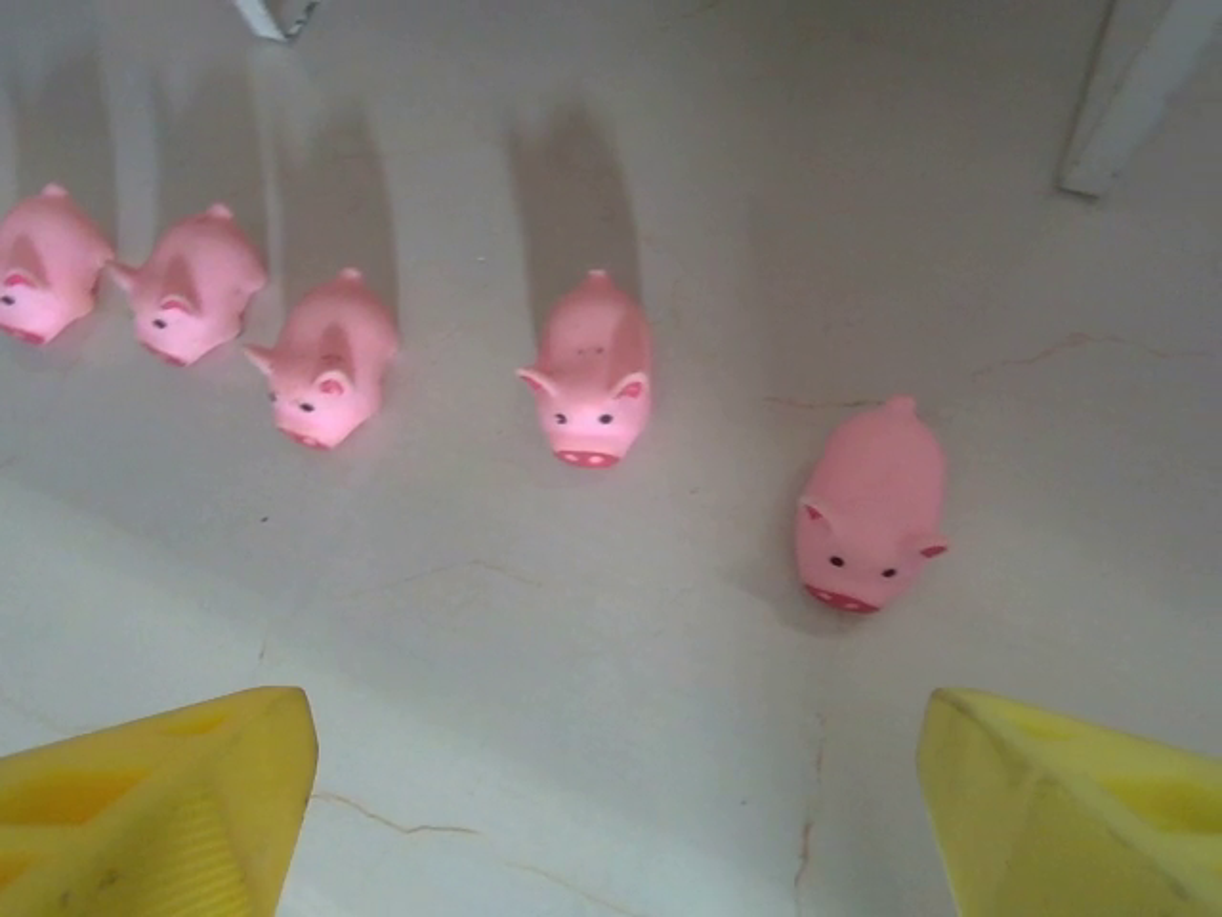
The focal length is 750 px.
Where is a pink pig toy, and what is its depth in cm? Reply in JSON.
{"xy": [871, 497], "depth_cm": 16.5}
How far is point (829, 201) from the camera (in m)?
0.222
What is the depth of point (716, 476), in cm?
19.9
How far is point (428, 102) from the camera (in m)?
0.261
